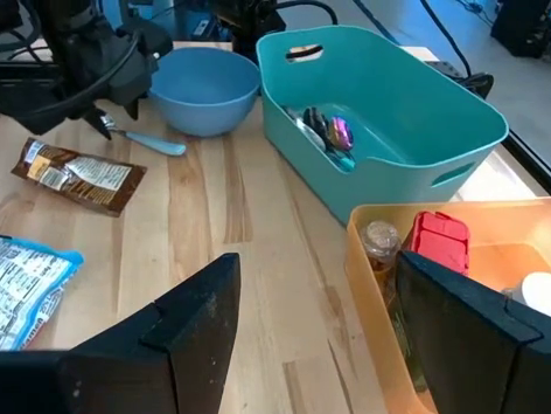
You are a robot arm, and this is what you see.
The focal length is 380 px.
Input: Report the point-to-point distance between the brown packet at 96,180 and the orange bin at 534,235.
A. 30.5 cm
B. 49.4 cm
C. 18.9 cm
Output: B
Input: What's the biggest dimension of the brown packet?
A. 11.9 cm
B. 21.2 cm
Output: A
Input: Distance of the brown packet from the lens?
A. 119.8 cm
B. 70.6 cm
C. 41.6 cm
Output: C
